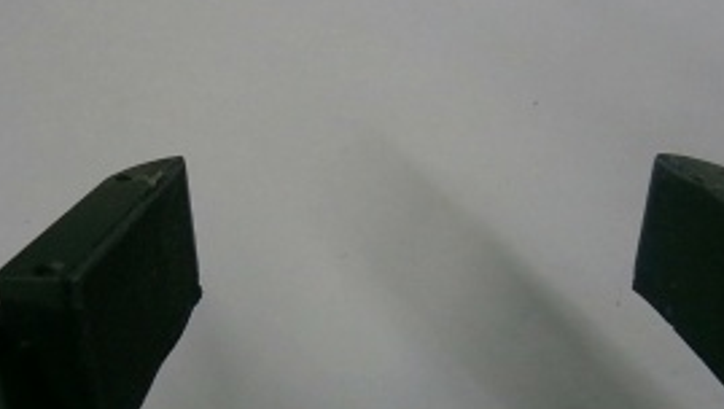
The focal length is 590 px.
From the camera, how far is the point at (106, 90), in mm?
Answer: Around 196 mm.
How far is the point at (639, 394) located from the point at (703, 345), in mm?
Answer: About 43 mm apart.
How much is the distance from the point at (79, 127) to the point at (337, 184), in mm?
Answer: 92 mm or so.
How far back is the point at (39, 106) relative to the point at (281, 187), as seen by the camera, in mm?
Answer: Looks like 34 mm.
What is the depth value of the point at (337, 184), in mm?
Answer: Estimated at 163 mm.
